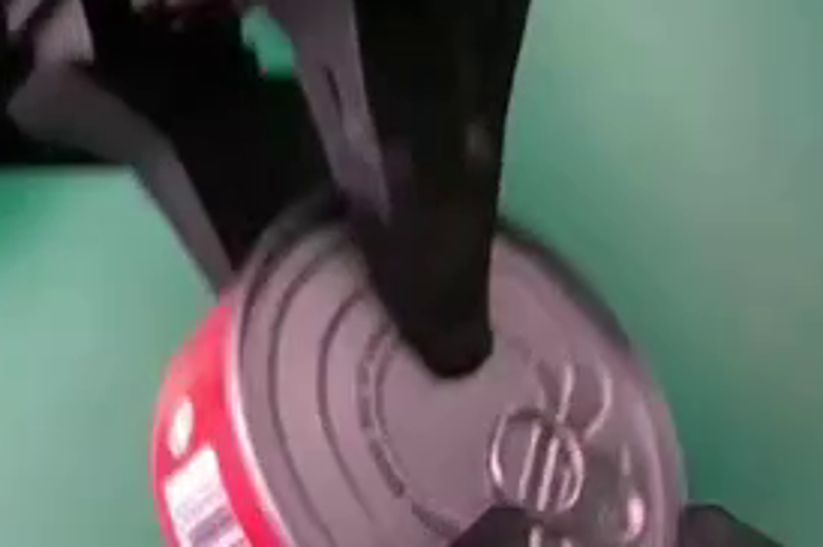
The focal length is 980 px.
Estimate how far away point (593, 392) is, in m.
0.162
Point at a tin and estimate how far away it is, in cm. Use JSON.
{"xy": [331, 458], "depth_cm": 13.2}
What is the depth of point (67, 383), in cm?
29.4
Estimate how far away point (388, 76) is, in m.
0.143
